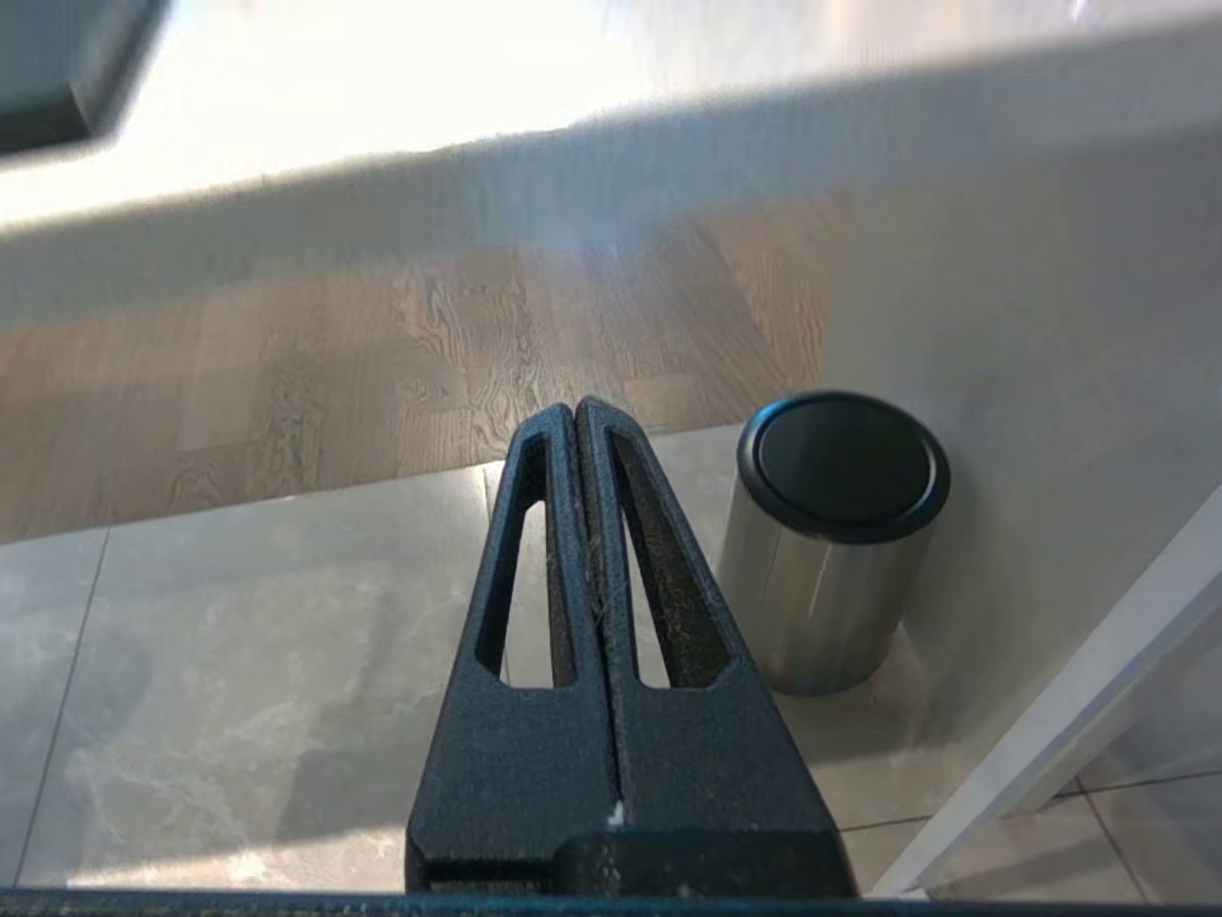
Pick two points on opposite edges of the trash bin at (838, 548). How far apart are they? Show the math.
True span ≈ 18.5 cm
Endpoints: (731, 508), (912, 577)
Apparent span = √((912 − 731)² + (577 − 508)²) = 194 px
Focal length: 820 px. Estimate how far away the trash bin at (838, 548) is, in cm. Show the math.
Distance from the camera = focal length × true span ÷ apparent span = 820 × 18.5 ÷ 194 = 78.2 cm
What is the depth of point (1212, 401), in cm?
52.3
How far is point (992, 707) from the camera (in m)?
0.828
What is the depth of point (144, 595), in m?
1.156
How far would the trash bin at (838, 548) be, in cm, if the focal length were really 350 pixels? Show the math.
Distance from the camera = focal length × true span ÷ apparent span = 350 × 18.5 ÷ 194 = 33.4 cm
